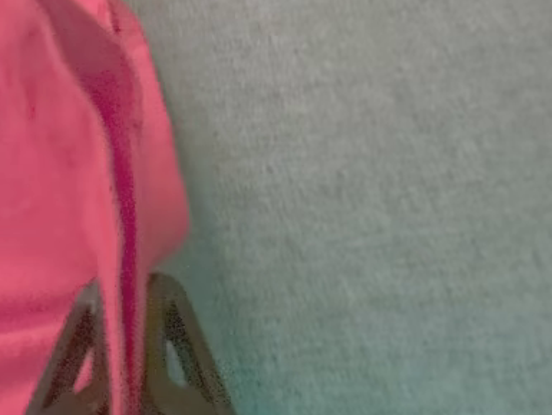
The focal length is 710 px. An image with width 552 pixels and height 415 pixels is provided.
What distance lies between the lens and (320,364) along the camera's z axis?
147 millimetres

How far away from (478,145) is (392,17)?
0.045 meters

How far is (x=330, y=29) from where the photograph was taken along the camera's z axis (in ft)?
0.641

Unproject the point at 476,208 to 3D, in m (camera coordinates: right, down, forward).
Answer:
(0.042, 0.001, 0.165)

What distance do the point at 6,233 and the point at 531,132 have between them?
119mm

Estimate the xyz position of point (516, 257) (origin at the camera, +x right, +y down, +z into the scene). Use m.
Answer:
(0.048, 0.011, 0.158)

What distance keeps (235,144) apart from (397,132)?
0.037 meters

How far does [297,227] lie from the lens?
6.43 inches

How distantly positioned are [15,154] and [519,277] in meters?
0.109

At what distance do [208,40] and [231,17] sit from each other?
10mm

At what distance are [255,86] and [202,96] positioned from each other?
1.4 cm

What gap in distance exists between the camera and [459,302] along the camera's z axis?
0.504 ft

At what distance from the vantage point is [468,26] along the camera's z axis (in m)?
0.193

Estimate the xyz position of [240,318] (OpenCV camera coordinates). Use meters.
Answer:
(-0.008, 0.024, 0.152)

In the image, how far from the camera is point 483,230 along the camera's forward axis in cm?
16.2

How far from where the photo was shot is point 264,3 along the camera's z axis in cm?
20.2

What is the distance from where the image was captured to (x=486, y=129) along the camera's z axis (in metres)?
0.175

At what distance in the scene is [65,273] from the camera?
14.0 cm
